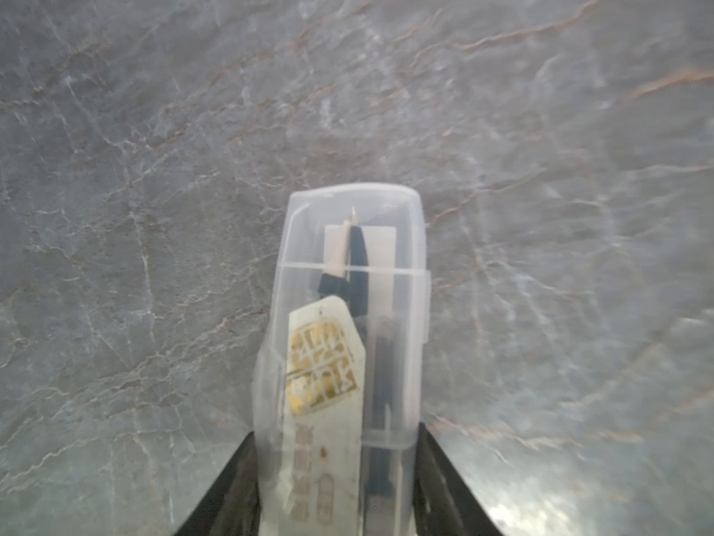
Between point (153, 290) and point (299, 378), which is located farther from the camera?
point (153, 290)

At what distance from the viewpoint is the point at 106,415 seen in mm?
114

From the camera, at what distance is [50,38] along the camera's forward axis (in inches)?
4.74

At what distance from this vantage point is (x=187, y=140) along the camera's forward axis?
0.117m

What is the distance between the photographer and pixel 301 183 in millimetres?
115

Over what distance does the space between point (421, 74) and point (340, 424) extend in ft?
0.382

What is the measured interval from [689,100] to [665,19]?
28mm

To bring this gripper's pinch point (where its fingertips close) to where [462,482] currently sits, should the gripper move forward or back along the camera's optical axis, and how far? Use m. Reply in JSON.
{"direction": "back", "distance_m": 0.022}

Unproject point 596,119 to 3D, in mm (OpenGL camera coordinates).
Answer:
(85, 50, -113)

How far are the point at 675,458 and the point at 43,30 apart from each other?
11.38 inches

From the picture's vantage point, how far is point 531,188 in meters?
0.113

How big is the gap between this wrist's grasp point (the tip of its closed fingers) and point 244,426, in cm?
4.2

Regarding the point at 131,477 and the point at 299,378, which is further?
the point at 131,477

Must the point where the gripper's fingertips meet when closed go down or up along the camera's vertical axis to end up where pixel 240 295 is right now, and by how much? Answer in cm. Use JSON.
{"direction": "up", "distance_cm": 4.2}

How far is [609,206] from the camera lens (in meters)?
0.112

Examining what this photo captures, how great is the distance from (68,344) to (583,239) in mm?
204

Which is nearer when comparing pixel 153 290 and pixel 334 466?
pixel 334 466

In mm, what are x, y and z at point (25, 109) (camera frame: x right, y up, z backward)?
(-142, 63, -120)

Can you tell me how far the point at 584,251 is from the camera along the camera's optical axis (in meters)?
0.112

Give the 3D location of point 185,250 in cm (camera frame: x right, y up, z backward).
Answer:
(-6.9, 0.7, -11.6)

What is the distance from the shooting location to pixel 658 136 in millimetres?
113

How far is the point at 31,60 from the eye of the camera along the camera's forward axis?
0.120m

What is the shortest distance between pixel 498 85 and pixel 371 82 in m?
0.047

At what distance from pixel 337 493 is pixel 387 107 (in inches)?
4.71

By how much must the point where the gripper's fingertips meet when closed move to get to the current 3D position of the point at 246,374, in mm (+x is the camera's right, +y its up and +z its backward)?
(-36, 14, -20)
